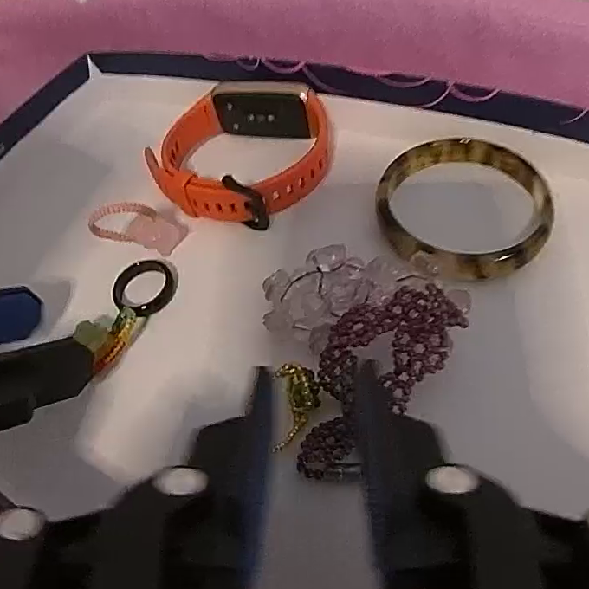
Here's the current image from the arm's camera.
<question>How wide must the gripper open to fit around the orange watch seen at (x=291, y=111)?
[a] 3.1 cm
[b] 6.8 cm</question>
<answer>b</answer>
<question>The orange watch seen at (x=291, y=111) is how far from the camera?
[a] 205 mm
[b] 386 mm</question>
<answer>a</answer>
